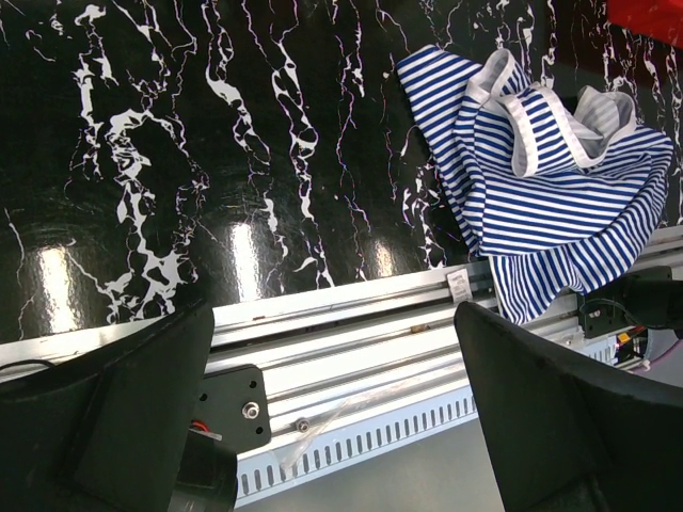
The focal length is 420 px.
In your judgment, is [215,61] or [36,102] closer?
[36,102]

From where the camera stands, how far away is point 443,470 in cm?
44.2

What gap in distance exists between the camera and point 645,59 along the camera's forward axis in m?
0.585

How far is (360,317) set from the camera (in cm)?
40.1

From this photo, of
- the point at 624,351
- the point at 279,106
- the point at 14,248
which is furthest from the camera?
the point at 624,351

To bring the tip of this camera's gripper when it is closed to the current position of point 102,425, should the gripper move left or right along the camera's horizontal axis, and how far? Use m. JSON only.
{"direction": "left", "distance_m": 0.045}

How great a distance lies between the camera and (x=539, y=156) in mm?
405

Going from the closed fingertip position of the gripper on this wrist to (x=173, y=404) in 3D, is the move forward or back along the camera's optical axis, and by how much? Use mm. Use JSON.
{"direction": "back", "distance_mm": 34}

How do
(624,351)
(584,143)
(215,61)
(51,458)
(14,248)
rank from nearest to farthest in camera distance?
(51,458) < (14,248) < (215,61) < (584,143) < (624,351)

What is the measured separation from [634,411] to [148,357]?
0.100m

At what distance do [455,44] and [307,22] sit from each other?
0.168 metres

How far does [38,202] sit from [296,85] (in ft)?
0.722

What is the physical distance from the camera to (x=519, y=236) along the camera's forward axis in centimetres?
43.1

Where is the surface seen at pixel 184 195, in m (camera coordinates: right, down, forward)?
(-0.126, -0.051, 0.329)

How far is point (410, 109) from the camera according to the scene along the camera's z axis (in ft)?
1.371

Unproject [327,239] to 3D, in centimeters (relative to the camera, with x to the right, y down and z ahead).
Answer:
(-1.5, -1.9, 38.2)

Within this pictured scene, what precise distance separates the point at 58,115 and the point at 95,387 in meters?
0.293

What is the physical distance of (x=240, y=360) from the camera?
1.148 feet

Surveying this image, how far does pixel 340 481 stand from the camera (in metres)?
0.391

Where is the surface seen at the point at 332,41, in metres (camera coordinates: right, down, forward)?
(-0.010, -0.202, 0.381)

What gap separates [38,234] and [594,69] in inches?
25.25

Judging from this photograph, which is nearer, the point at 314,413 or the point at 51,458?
the point at 51,458

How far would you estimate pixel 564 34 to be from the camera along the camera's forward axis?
0.513 m

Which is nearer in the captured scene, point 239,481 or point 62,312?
point 62,312

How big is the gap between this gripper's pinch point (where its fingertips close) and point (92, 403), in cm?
8.5

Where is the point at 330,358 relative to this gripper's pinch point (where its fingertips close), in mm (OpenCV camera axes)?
(-10, 72, 235)
